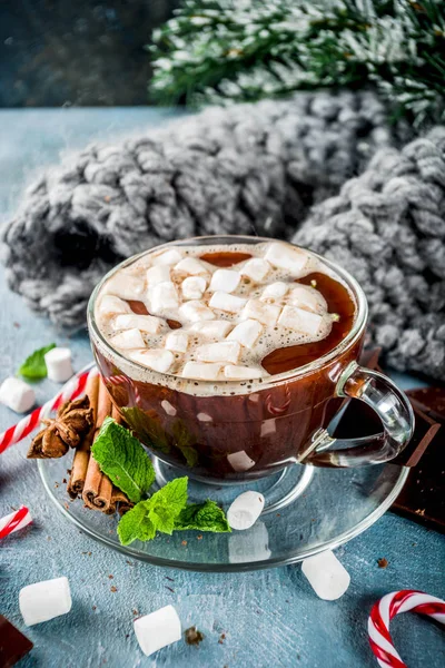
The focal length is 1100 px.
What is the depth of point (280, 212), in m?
0.563
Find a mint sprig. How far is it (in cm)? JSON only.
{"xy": [170, 514], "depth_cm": 39.3}
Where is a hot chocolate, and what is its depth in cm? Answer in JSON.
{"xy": [227, 351], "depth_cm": 39.0}
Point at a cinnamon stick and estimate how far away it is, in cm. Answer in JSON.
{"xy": [94, 471], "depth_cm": 41.2}
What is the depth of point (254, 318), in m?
0.406
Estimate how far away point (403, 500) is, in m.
0.421
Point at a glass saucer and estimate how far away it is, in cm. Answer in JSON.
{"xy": [275, 532], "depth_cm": 40.2}
